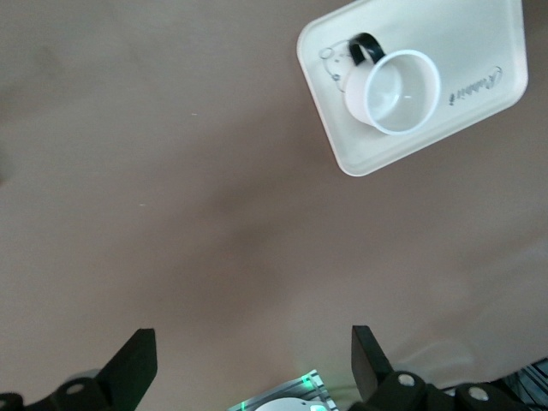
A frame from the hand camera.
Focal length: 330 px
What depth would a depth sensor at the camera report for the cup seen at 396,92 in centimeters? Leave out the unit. 47.0
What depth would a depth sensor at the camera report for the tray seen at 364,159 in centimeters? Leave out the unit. 49.6
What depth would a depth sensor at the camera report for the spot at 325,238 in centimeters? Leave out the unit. 53.6
